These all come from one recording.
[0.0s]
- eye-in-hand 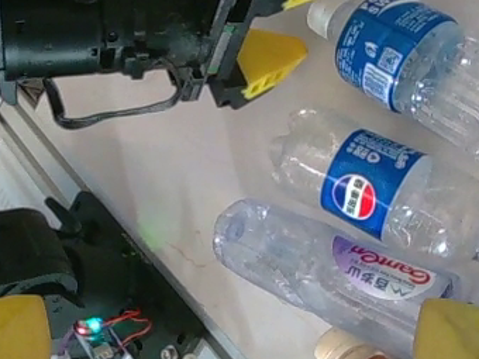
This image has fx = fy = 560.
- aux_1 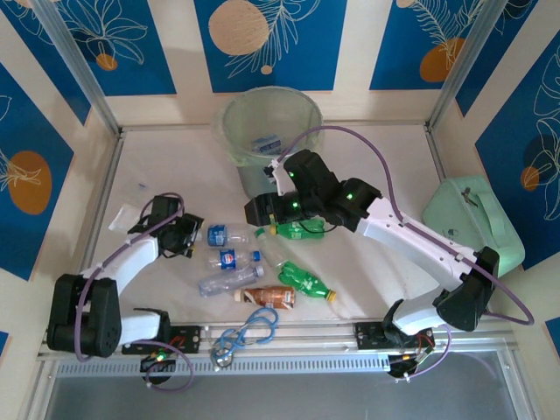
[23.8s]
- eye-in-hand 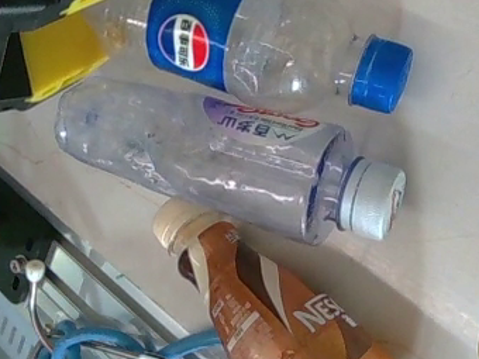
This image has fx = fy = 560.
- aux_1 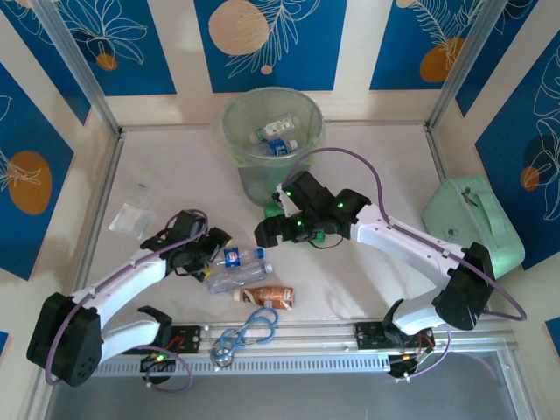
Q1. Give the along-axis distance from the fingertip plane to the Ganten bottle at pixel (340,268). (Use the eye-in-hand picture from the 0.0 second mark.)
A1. around 18 cm

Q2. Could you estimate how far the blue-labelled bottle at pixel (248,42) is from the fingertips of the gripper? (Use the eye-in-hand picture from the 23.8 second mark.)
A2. around 16 cm

